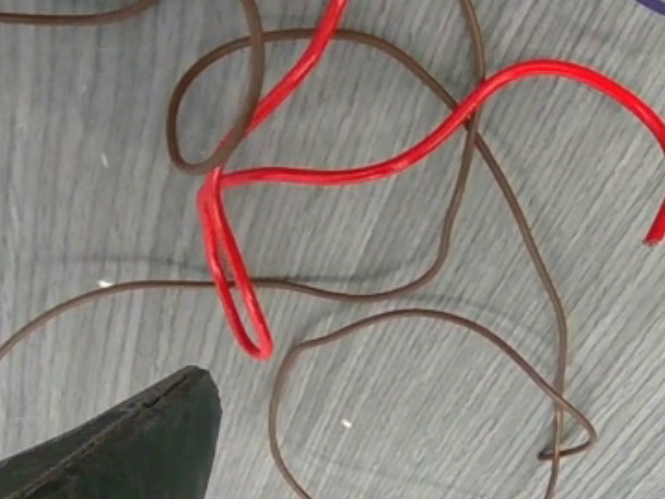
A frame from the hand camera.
more distant of the point at (x=476, y=43) / the point at (x=471, y=364) = the point at (x=471, y=364)
depth at the point at (x=510, y=490) = 23.3 centimeters
closer one (the point at (x=439, y=440), the point at (x=467, y=156)) = the point at (x=467, y=156)
the point at (x=76, y=158) depth from viewpoint = 18.6 centimeters
